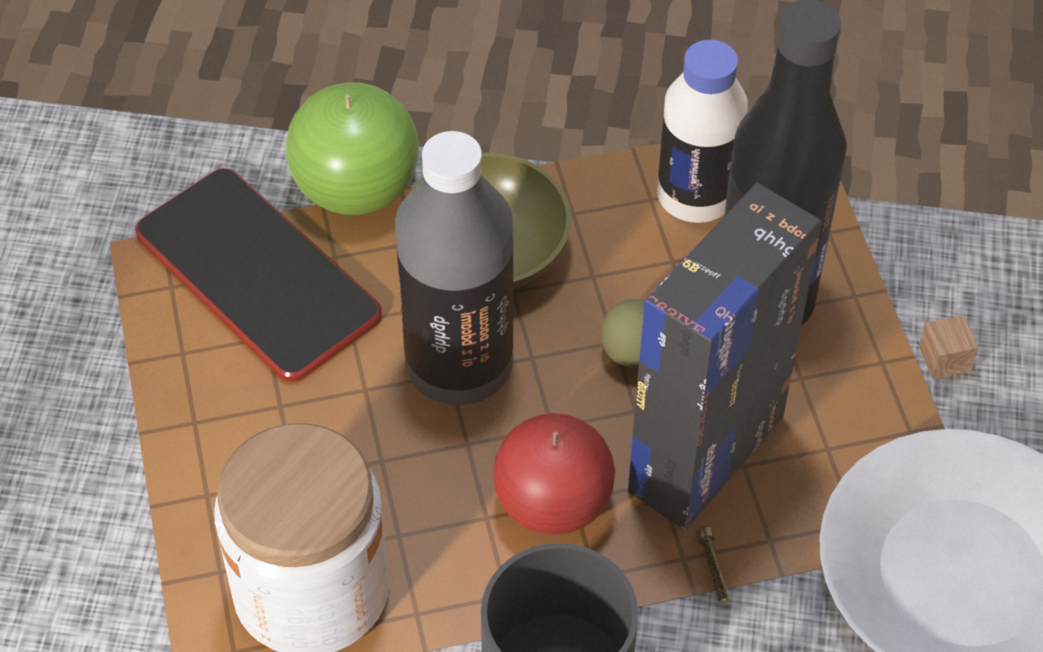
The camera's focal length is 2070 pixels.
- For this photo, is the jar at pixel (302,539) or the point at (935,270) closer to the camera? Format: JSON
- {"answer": "jar at pixel (302,539)"}
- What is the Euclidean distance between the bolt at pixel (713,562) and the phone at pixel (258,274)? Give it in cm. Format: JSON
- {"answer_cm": 32.2}
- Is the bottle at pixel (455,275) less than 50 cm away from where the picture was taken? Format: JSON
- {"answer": false}
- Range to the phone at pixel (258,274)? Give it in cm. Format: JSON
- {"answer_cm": 122.2}
